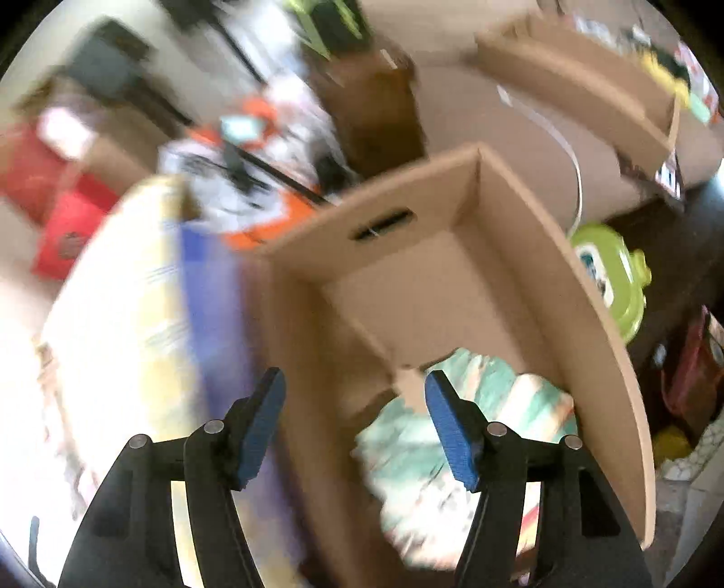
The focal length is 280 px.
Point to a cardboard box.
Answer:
(602, 326)

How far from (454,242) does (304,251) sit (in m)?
0.17

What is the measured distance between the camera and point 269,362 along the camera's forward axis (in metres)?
0.20

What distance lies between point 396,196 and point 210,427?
0.23m

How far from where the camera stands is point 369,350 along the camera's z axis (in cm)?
29.0

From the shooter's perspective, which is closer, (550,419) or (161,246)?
(161,246)

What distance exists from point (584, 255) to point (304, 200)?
17.29 inches

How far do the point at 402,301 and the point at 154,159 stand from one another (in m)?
0.70

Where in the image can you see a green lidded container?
[610,276]

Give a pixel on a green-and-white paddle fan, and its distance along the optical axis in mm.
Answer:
(413,457), 205 mm

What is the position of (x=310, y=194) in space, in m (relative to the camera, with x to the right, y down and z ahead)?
(-0.066, -0.154, 0.385)

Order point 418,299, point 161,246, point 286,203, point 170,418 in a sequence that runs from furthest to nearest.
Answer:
point 286,203, point 418,299, point 161,246, point 170,418

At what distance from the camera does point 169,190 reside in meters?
0.19

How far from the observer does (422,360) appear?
269mm

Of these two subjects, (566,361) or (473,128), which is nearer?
(566,361)

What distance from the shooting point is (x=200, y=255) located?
0.19 m

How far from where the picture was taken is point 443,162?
0.688ft

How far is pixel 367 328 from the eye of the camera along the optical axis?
299 millimetres

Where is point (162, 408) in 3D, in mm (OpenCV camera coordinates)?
(-105, 60, 117)

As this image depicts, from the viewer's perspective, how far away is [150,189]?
0.19m
